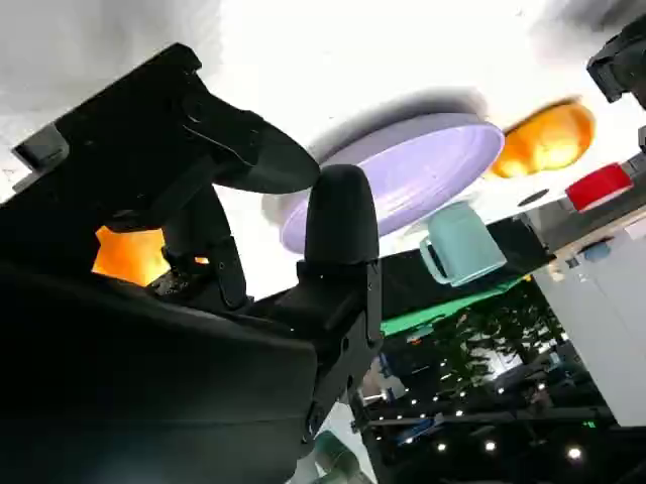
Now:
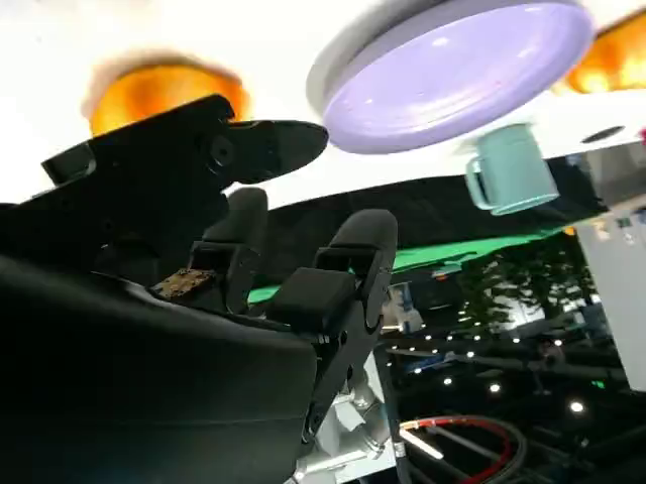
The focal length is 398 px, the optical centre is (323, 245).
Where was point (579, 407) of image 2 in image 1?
[577, 453]
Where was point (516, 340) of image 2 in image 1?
[500, 390]
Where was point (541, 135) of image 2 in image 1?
[481, 207]
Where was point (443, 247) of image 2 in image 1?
[413, 315]
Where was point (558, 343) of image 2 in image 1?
[542, 386]
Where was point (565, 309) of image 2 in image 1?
[540, 351]
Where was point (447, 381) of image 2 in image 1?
[441, 447]
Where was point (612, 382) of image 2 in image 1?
[601, 420]
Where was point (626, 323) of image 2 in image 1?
[598, 358]
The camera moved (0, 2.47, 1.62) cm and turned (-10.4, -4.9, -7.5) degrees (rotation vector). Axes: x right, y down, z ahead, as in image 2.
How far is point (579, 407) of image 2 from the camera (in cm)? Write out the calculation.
Same point in image 1: (577, 453)
Lens distortion: small
With the camera's turn undone = (577, 453) rotated by (10.4, 4.9, 7.5) degrees = (579, 408)
Shift in y = 408 - 407 = 1 px, too small to triangulate
Depth by eye ≈ 371.4 cm
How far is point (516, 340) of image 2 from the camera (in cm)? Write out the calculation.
Same point in image 1: (500, 390)
Lens distortion: small
With the camera's turn undone = (500, 390) rotated by (10.4, 4.9, 7.5) degrees = (516, 340)
Shift in x = 516 - 516 = 0 px, too small to triangulate
Depth by eye ≈ 414.0 cm
